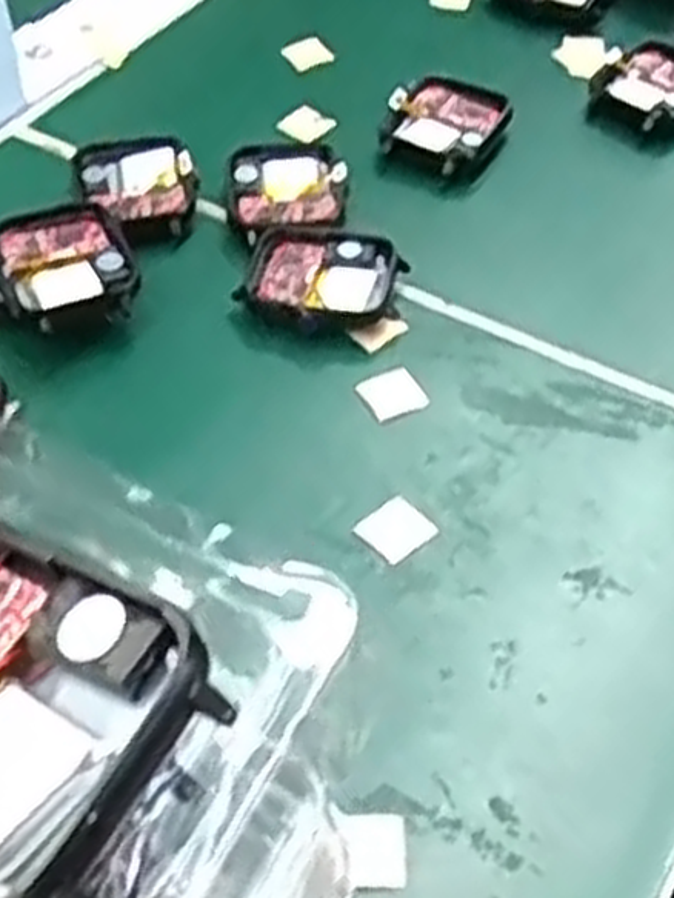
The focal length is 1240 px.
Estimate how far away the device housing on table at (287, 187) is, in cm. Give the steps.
Edges: (225, 191), (349, 191)
True span: about 4.0 cm
Span in the image = 349 - 225 = 124 px
Depth = focal length * true span / span in the image = 1240 * 4.0 / 124 = 40.0 cm
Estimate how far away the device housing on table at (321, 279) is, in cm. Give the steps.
Edges: (247, 269), (394, 289)
True span: about 4.4 cm
Span in the image = sqrt((394 - 247)^2 + (289 - 269)^2) = 148 px
Depth = focal length * true span / span in the image = 1240 * 4.4 / 148 = 36.9 cm
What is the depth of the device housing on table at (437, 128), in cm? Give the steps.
Edges: (387, 101), (501, 143)
True span: about 4.2 cm
Span in the image = sqrt((501 - 387)^2 + (143 - 101)^2) = 121 px
Depth = focal length * true span / span in the image = 1240 * 4.2 / 121 = 43.0 cm
